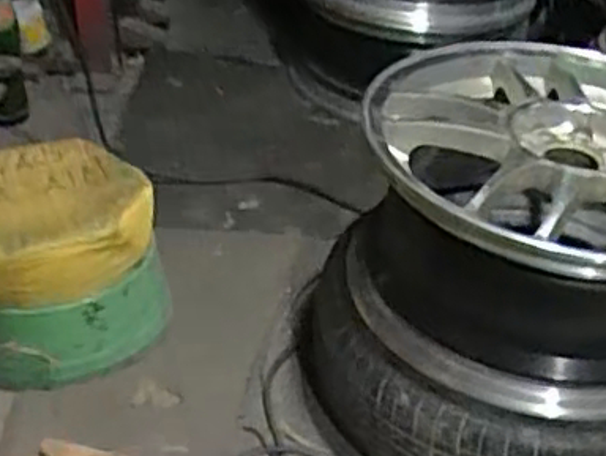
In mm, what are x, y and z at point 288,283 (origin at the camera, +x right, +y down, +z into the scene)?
(-19, 78, 1268)

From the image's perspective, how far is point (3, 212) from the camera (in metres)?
1.087

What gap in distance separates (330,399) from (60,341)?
31.9 cm

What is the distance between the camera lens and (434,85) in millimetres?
1132

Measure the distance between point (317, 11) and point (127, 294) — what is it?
911mm

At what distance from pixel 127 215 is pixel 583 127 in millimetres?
541

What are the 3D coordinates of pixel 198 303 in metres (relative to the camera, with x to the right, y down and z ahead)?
(-0.139, 0.104, 1.234)

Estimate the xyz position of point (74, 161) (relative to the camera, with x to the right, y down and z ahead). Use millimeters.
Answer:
(-276, -78, 1163)

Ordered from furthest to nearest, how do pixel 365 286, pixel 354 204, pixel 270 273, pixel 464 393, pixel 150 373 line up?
pixel 354 204 > pixel 270 273 > pixel 150 373 > pixel 365 286 > pixel 464 393

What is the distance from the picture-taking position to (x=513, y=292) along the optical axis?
2.828ft

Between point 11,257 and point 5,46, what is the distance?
2.135ft

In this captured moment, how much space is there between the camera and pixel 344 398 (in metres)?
0.980

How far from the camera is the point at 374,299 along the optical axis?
996 mm

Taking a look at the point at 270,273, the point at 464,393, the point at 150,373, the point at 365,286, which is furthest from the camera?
the point at 270,273

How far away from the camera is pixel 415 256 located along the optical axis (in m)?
0.929

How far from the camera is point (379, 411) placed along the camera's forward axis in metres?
0.931

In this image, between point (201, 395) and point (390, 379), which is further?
point (201, 395)

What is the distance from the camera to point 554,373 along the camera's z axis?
2.891ft

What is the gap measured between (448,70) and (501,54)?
0.224ft

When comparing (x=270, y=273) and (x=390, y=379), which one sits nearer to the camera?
(x=390, y=379)

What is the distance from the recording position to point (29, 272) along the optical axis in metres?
1.028

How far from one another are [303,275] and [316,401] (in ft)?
0.959

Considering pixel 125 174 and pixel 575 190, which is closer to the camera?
pixel 575 190
